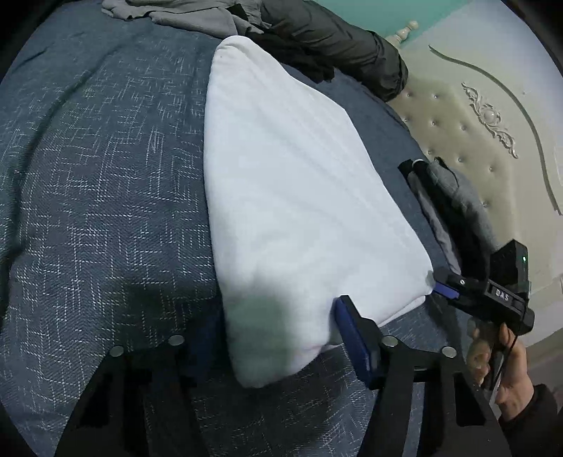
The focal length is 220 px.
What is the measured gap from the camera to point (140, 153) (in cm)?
10.8

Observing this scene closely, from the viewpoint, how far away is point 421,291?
0.635ft

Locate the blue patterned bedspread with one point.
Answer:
(99, 183)

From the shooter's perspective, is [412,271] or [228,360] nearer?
[228,360]

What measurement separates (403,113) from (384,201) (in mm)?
846

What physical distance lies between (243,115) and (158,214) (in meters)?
0.10

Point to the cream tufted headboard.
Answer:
[475, 123]

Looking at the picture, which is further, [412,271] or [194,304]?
[412,271]

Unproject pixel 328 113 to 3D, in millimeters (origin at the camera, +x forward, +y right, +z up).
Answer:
(252, 60, 168)

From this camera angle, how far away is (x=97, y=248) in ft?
0.26

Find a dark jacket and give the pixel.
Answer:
[338, 39]

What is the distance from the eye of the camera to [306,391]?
0.370ft

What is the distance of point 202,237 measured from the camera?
121 millimetres

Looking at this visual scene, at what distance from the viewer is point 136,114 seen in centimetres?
11.3

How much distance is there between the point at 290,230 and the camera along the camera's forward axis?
4.98 inches

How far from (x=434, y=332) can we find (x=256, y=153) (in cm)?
30.3

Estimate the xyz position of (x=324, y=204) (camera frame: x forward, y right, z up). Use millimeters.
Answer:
(161, 31, 26)

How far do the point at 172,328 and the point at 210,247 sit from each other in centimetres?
5.1

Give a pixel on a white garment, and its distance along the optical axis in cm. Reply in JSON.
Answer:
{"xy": [299, 197], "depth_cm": 14.7}

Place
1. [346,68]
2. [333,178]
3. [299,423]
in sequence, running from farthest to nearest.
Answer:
[346,68]
[333,178]
[299,423]

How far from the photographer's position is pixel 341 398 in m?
0.12
